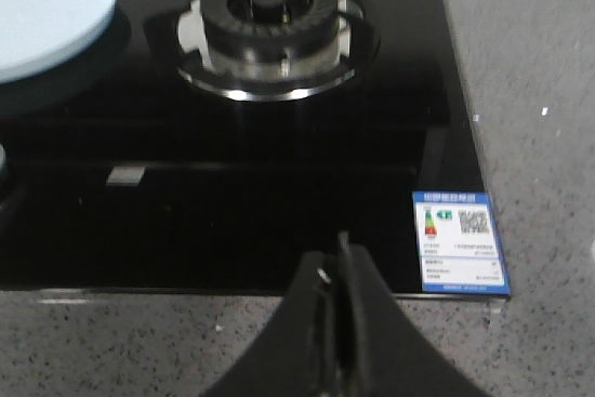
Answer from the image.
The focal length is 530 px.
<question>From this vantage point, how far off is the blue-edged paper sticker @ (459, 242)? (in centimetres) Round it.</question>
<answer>Maybe 30 centimetres.</answer>
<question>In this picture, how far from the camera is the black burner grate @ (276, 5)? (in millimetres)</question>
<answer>Depth: 411 millimetres.</answer>
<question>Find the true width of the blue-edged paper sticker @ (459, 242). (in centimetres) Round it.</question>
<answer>Close to 5 centimetres.</answer>
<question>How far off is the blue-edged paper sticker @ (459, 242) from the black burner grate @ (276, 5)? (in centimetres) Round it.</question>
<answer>23 centimetres or so.</answer>
